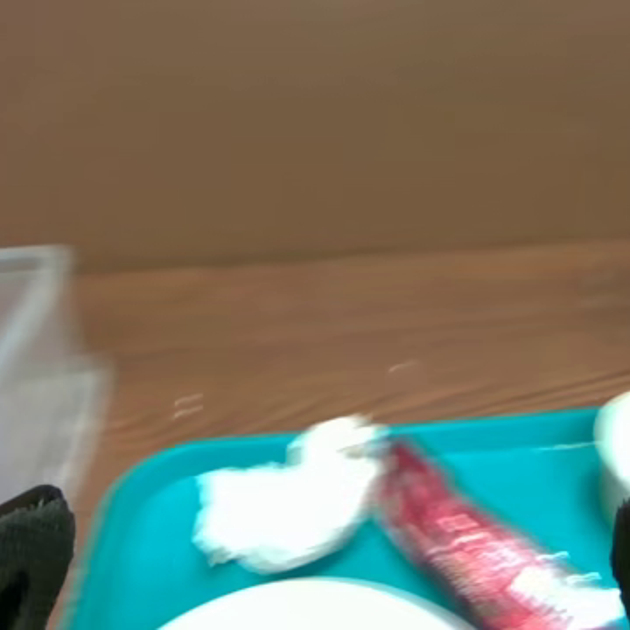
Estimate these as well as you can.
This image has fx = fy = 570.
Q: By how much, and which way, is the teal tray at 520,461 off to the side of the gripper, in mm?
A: right by 106 mm
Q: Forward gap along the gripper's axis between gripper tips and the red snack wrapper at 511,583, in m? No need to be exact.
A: 0.11 m
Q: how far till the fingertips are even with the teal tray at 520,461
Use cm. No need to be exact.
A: 20 cm
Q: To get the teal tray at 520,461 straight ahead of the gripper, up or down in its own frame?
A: down
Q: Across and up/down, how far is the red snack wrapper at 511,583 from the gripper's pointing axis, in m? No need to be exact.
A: right by 0.08 m and down by 0.15 m
